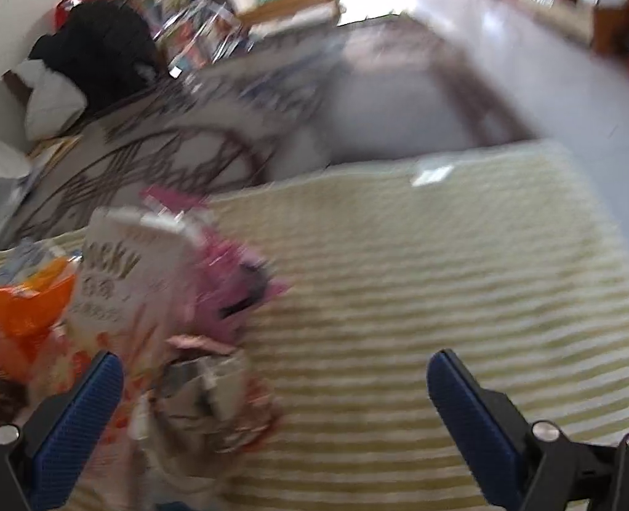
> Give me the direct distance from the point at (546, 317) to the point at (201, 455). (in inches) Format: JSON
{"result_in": 7.0}
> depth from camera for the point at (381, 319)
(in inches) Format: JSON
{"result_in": 8.0}
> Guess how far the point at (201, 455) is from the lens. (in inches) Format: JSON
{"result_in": 5.3}
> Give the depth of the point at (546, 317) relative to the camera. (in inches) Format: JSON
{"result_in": 6.7}
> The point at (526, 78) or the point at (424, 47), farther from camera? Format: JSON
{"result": "point at (526, 78)"}
